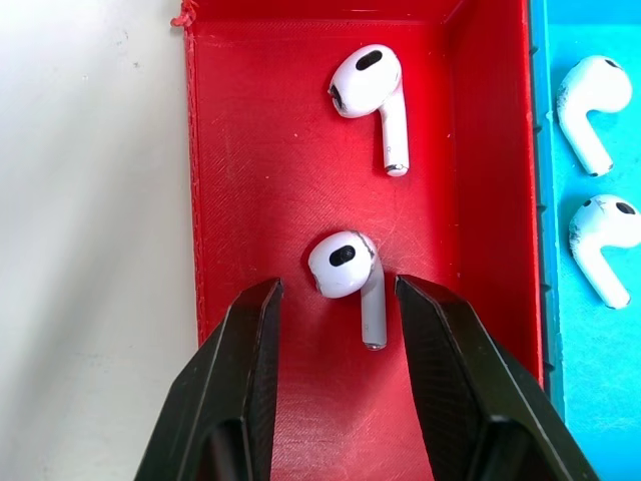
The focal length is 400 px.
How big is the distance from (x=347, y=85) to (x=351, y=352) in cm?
6.9

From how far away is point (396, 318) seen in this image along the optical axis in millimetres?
108

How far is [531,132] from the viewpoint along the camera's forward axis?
83mm

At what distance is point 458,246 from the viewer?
0.111 meters

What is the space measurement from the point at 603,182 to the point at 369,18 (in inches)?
3.25

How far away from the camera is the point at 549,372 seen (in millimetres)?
88

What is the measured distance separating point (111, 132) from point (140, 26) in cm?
3.1

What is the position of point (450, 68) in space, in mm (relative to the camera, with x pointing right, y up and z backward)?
(38, 48, -111)

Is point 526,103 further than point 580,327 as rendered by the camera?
No

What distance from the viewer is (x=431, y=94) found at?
0.363 ft

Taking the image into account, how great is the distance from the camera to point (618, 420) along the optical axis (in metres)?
0.113

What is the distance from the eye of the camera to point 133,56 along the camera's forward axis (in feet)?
0.355

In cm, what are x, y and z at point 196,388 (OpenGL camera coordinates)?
(-1.8, -2.3, -6.0)

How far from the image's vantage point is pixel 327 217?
0.353ft

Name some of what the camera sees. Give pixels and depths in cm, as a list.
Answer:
- adjoining blue tray [572, 300]: 11.1 cm
- earbud [345, 276]: 9.6 cm
- red tray [250, 151]: 10.6 cm

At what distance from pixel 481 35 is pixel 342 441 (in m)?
0.111
